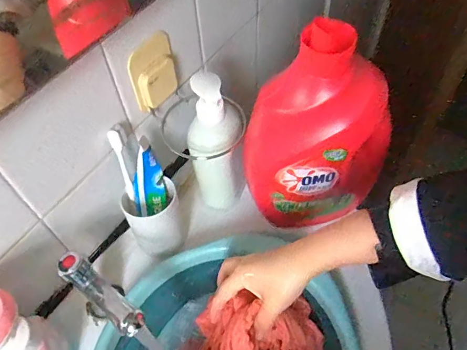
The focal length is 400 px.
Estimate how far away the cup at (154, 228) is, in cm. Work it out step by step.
Endpoints: (126, 193), (152, 257)
True size ≈ 9.1 cm
Size in the image = √((152 − 126)² + (257 − 193)²) = 69 px
Distance = focal length × true size / size in the image = 400 × 9.1 / 69 = 52.8 cm
